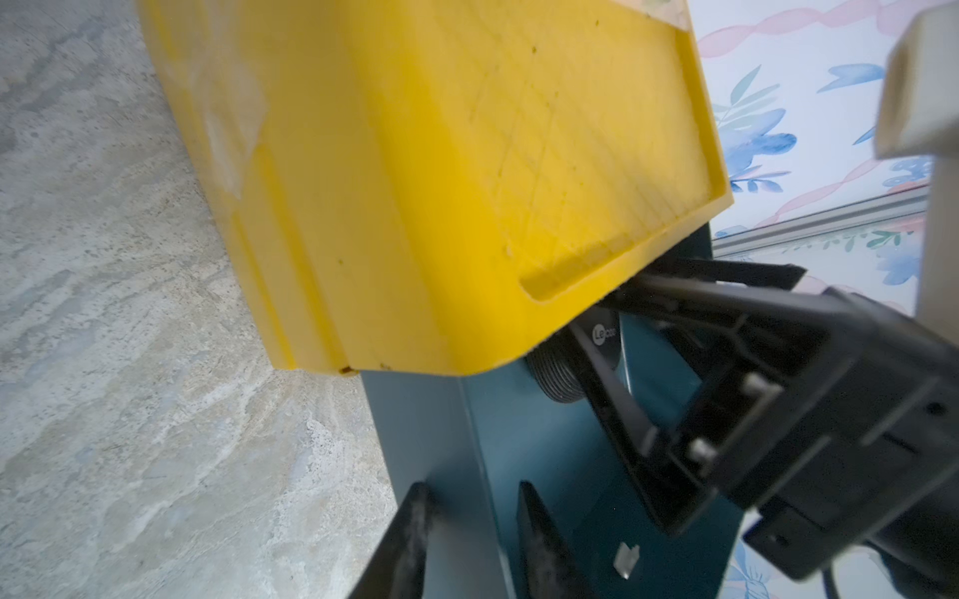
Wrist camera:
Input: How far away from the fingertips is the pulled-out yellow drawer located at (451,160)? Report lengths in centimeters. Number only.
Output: 8.3
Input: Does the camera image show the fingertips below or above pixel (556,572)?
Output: above
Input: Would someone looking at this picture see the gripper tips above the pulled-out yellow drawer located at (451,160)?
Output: no
